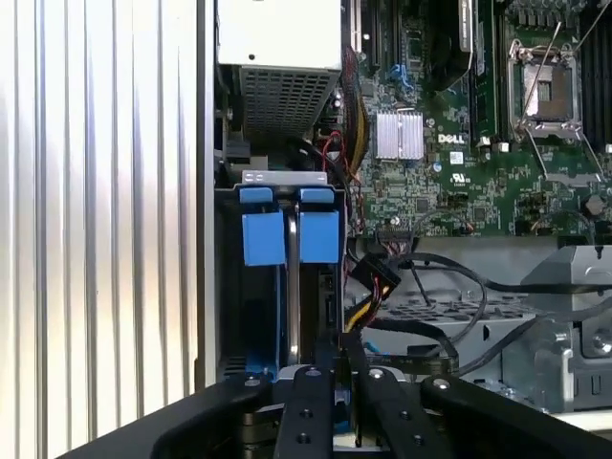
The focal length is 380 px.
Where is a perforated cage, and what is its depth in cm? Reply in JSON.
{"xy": [285, 99], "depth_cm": 23.2}
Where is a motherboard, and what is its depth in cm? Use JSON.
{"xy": [485, 143], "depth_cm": 34.3}
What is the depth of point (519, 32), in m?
0.370
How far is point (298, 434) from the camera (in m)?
0.080
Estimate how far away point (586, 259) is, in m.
0.284
